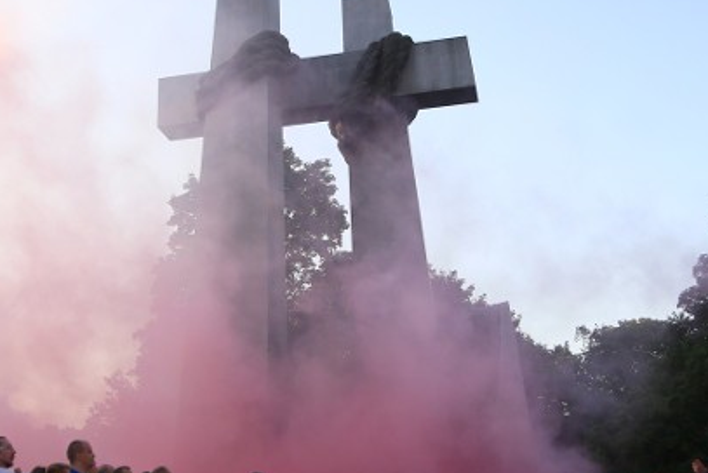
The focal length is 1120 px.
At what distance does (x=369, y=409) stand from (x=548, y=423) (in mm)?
19547

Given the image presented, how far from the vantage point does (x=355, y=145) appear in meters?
27.8

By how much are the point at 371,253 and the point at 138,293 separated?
18.9 ft

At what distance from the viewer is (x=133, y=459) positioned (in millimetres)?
25189

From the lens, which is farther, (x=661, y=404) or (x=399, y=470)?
(x=661, y=404)

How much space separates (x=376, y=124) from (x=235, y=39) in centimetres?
398

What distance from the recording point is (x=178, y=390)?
2502 centimetres

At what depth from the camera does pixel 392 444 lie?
25.8m

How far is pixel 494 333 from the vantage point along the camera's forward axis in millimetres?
29748

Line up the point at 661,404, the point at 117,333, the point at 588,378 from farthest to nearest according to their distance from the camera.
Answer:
the point at 588,378, the point at 661,404, the point at 117,333

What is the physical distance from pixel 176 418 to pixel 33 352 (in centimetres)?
354

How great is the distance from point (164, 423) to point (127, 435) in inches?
35.2

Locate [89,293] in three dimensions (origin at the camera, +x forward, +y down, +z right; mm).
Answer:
(25661, 1309, -6120)

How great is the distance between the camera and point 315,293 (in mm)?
32942

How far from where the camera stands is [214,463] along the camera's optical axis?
23581 millimetres

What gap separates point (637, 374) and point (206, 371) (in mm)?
29730

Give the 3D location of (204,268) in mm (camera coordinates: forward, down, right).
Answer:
(25022, 728, -3364)

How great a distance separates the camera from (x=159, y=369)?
25.7 metres

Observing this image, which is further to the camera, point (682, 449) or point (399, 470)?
point (682, 449)

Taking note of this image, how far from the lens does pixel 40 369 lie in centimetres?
2481

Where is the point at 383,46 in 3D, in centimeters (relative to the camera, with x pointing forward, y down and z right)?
(2775, -463, 71)

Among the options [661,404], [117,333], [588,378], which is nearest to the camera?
[117,333]
